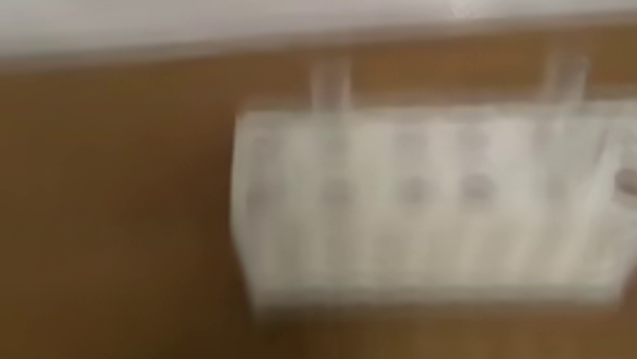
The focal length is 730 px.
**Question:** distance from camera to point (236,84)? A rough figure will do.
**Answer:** 0.45 m

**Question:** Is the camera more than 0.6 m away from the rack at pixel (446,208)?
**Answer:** no

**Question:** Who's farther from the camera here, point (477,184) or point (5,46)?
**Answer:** point (5,46)

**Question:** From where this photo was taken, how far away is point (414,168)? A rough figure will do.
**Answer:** 0.31 m

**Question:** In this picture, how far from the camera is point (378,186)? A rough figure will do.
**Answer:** 0.31 m

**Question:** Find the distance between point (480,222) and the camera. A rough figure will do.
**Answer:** 0.33 m

